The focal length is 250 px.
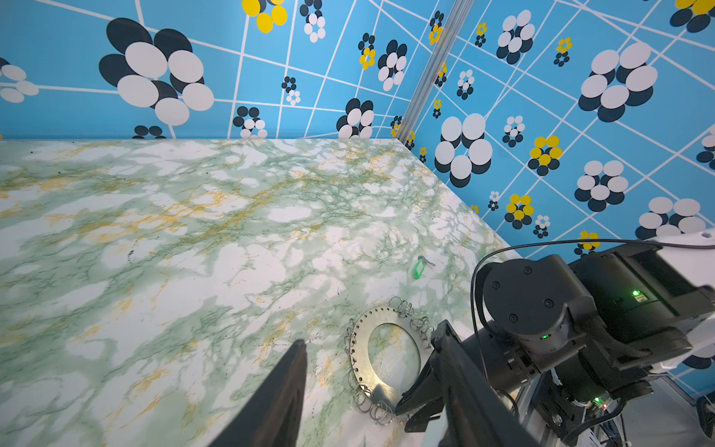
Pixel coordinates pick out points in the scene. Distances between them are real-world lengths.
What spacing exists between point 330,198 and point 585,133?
2.145ft

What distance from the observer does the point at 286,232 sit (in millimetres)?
457

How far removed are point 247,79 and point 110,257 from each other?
38.8 cm

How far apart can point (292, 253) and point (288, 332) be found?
0.410ft

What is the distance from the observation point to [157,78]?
43.9 centimetres

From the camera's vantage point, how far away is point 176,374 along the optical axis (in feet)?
0.878

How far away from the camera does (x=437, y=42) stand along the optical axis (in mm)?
804

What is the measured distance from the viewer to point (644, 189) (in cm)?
57.6

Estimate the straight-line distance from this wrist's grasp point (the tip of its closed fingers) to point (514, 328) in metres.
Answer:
0.158

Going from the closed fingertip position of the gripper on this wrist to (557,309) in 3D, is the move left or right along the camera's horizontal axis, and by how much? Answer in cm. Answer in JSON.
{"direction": "right", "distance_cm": 14.2}

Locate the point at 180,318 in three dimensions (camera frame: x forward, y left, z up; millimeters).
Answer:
(304, 230, -124)

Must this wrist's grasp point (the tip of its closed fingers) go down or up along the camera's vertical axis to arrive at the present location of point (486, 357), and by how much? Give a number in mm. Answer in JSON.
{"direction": "down", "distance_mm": 90}

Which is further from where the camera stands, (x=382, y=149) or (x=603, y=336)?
(x=382, y=149)

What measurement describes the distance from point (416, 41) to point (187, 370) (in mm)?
866

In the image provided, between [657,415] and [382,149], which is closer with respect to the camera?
[657,415]

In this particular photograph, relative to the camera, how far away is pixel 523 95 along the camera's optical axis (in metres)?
0.704

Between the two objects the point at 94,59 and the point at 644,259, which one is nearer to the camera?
the point at 644,259

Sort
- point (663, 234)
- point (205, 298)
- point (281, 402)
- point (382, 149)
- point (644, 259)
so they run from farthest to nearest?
point (382, 149) > point (663, 234) > point (205, 298) > point (644, 259) > point (281, 402)

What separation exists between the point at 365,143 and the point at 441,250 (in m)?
0.425

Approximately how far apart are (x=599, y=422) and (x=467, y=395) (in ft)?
1.778

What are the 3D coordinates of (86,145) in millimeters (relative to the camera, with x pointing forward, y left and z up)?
(417, 474, 101)

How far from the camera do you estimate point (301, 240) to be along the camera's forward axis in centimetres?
45.7

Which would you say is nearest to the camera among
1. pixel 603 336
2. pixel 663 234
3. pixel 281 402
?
pixel 281 402

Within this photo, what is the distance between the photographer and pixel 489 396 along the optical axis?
67 millimetres

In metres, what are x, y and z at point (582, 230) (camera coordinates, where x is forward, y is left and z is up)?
(0.669, -0.571, -0.051)

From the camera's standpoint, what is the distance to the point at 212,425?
0.829 feet

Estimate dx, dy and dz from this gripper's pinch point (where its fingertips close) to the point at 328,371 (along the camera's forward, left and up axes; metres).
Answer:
(0.232, 0.054, -0.147)
